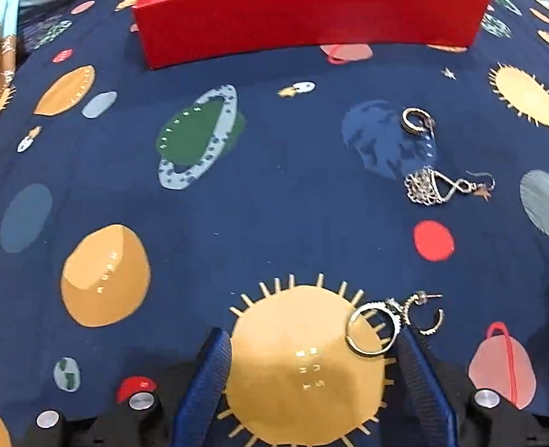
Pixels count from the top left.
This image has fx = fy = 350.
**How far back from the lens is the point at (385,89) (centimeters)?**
~18.7 centimeters

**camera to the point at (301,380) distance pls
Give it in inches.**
~4.6 inches

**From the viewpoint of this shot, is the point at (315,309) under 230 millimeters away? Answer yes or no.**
yes

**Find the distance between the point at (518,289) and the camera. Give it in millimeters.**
~127 millimeters

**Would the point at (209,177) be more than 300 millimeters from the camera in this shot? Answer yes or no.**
no

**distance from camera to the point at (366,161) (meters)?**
~0.162 meters

